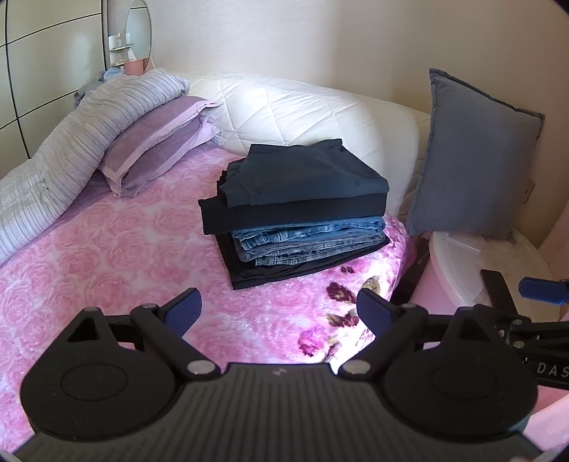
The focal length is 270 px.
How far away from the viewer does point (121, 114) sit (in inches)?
27.08

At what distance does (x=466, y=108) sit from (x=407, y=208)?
1.107 feet

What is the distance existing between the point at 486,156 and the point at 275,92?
67.8 centimetres

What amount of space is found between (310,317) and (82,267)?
23.04 inches

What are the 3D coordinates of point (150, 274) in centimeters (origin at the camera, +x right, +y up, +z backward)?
(-30.6, -9.2, -54.5)

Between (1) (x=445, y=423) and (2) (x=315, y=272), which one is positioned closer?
(1) (x=445, y=423)

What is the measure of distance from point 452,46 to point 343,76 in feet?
1.359

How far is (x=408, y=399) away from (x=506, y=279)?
0.747 metres

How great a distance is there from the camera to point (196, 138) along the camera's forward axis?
33.10 inches

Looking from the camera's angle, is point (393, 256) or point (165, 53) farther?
point (165, 53)

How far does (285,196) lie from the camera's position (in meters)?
0.466

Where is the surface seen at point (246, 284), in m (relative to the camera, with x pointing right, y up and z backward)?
(-0.074, -0.100, -0.520)

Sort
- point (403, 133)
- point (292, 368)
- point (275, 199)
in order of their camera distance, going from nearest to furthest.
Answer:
point (292, 368) → point (275, 199) → point (403, 133)

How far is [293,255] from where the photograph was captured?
51.3cm

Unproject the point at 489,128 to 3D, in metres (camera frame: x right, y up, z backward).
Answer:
(0.530, 0.273, -0.482)

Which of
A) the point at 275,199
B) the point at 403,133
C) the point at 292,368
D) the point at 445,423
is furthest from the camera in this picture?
the point at 403,133

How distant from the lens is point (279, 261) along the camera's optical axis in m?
0.510

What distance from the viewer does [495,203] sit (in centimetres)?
56.5

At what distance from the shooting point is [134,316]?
0.084 meters

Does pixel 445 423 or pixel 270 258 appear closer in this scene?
pixel 445 423

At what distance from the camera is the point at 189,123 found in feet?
2.631

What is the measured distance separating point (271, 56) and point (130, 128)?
59.8 cm

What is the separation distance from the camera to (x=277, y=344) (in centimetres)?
44.4
